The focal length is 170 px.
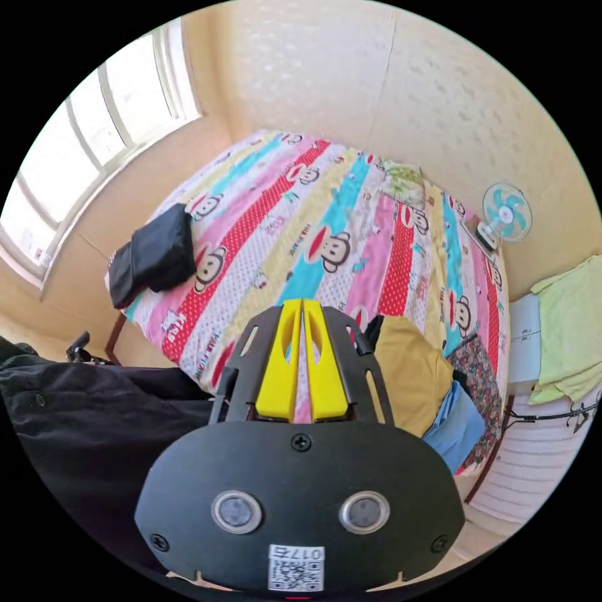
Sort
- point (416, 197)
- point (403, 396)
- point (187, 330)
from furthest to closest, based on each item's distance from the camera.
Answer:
point (416, 197) → point (187, 330) → point (403, 396)

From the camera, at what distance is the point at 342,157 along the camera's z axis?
92.5cm

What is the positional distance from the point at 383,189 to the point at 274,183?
65.2 cm

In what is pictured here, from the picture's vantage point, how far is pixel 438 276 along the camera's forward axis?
0.683 m

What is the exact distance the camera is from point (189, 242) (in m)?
0.650

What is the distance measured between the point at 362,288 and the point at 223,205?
2.593ft

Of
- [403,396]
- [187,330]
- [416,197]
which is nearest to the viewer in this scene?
[403,396]

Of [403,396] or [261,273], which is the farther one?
[261,273]

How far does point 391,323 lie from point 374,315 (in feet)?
0.457

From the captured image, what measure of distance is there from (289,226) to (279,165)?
556mm

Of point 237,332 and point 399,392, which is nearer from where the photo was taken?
point 399,392

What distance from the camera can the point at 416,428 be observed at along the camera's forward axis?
340mm

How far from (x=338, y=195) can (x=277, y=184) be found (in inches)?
13.29

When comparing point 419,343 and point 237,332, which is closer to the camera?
point 419,343

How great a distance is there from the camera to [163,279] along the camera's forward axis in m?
0.576

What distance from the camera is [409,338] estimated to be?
0.444 meters

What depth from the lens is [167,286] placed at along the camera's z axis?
60.4cm

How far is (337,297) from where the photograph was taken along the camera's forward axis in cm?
63.4

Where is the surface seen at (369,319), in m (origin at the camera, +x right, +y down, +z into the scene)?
(0.249, 0.050, 0.609)

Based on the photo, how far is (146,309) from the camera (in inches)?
23.20

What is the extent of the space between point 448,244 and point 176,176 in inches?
83.44

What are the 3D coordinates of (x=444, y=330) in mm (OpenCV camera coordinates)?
(615, 104, 596)

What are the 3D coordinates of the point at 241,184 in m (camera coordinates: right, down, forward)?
(-0.342, -0.690, 0.809)
